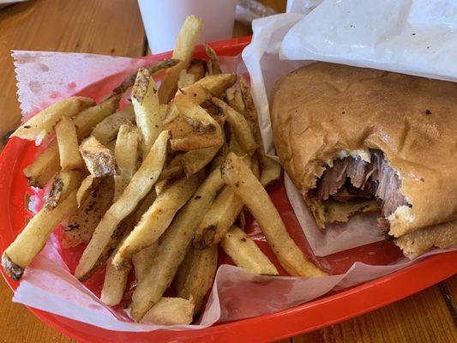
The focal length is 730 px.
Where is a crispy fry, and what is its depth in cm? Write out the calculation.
Location: (175, 247)
Edge pixels: (134, 317), (218, 170)
Apparent size = √((218 − 134)² + (317 − 170)²) = 169 px
Physical size ≈ 8.5 cm
Depth = focal length × physical size / apparent size = 730 × 8.5 / 169 = 36.7 cm
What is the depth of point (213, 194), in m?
0.383
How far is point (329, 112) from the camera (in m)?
0.400
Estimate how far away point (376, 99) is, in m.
0.398
